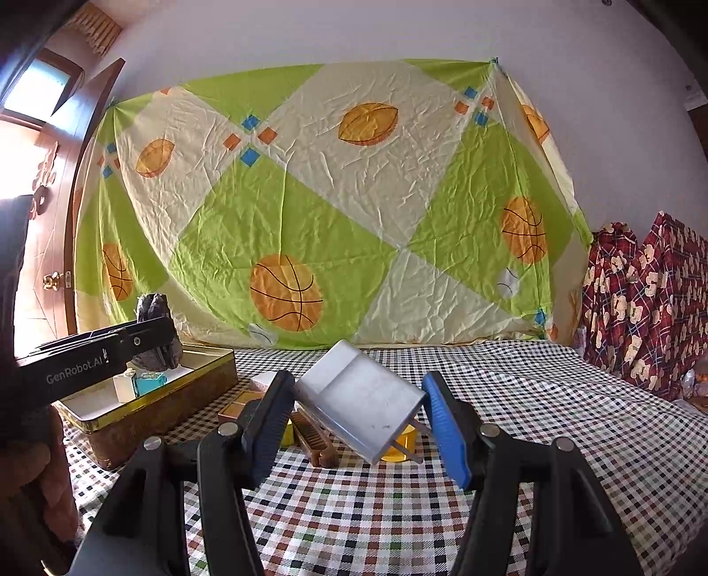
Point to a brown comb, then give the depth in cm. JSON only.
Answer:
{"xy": [312, 437], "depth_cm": 23.0}

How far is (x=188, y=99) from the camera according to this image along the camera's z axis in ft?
1.56

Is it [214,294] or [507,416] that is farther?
[214,294]

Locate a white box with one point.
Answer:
(266, 381)

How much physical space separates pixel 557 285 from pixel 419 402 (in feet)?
2.11

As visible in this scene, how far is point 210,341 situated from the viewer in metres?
0.57

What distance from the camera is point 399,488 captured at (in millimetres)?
173

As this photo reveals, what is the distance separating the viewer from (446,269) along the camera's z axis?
1.757ft

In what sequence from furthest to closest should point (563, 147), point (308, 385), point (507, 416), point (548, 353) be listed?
point (563, 147) > point (548, 353) > point (507, 416) > point (308, 385)

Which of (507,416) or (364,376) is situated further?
(507,416)

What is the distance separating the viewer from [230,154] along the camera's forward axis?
1.644 ft

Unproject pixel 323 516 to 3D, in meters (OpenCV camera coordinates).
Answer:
(-0.023, 0.145, 0.145)

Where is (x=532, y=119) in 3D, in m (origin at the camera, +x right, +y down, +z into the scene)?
(0.476, -0.502, 0.491)

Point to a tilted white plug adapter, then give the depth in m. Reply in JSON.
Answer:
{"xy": [359, 406], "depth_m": 0.103}

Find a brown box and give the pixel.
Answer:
(237, 410)

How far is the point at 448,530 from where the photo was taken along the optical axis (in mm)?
121

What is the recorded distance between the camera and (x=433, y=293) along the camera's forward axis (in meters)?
0.54

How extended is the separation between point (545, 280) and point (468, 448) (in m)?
0.62

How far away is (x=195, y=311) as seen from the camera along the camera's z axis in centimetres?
56.1

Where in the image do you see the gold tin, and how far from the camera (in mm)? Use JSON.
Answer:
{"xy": [177, 399], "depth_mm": 250}

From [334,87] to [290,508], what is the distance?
74.7 centimetres

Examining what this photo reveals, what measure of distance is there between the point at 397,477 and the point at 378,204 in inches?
18.91
